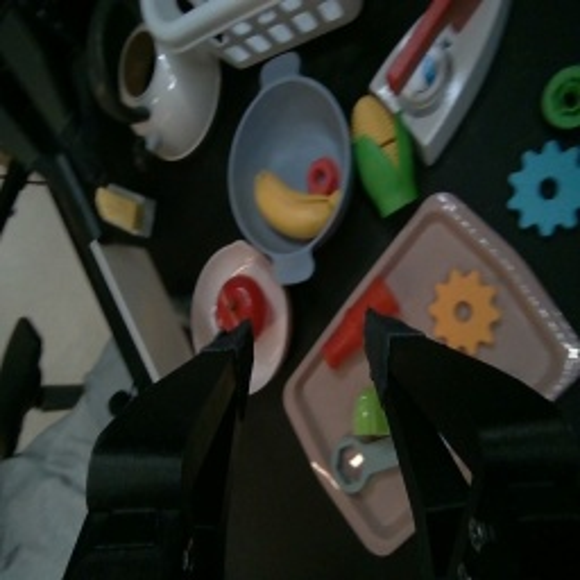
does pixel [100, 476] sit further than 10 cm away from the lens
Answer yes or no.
No.
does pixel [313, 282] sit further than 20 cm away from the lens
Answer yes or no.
Yes.
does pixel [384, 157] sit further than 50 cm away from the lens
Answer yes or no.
No.
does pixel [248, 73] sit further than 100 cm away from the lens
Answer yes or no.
No.
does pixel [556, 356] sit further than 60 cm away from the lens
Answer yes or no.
No.
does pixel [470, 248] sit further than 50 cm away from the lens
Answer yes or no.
No.
